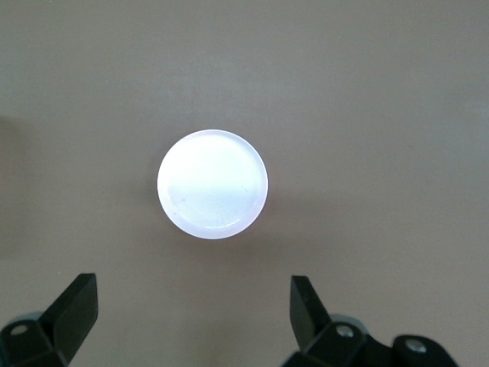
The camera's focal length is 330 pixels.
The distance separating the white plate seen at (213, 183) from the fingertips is 406 millimetres.
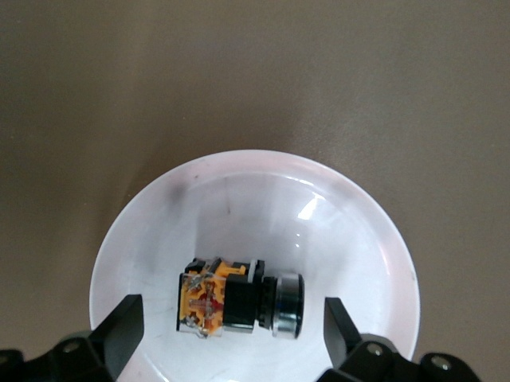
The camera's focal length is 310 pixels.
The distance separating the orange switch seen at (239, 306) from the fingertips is 2 millimetres.
